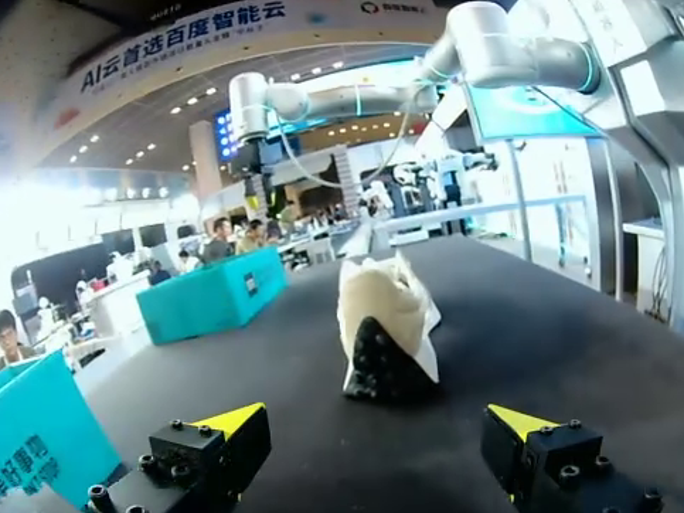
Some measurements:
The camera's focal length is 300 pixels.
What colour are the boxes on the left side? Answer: Teal.
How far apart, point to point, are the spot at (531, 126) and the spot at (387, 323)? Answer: It comes to 164.1 cm.
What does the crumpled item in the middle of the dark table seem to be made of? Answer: It seems to be made of soft fabric or paper.
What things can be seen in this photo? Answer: There is a dark table with a crumpled cream and black item on it, boxes, robot arms, gripper jaws, people in the background and a banner overhead.
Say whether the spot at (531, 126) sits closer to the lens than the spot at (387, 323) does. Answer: no
